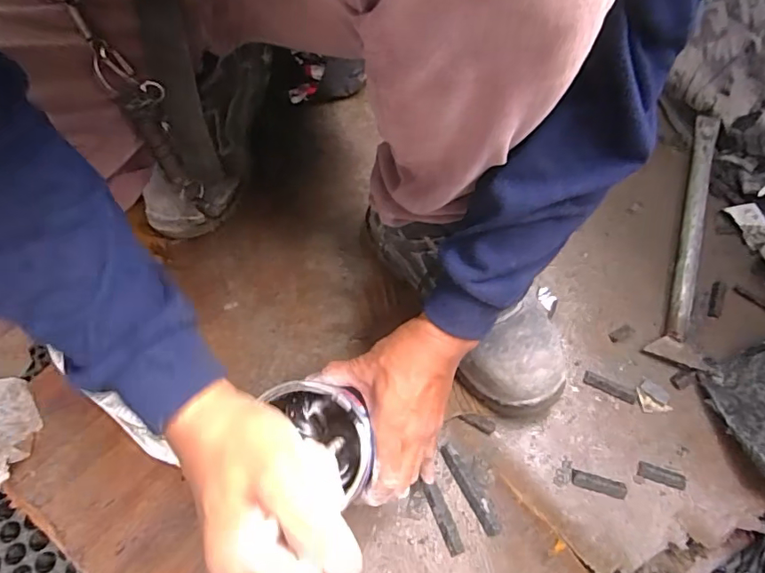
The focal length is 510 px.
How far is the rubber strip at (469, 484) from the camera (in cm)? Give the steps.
Edges: (444, 443), (497, 534)
True size ≈ 10.1 cm
Size in pixels = √((497 − 444)² + (534 − 443)²) = 105 px
Depth = focal length × true size / size in pixels = 510 × 10.1 / 105 = 49.1 cm
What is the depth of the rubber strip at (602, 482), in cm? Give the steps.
Edges: (570, 476), (627, 493)
True size ≈ 5.7 cm
Size in pixels = √((627 − 570)² + (493 − 476)²) = 59 px
Depth = focal length × true size / size in pixels = 510 × 5.7 / 59 = 49.3 cm
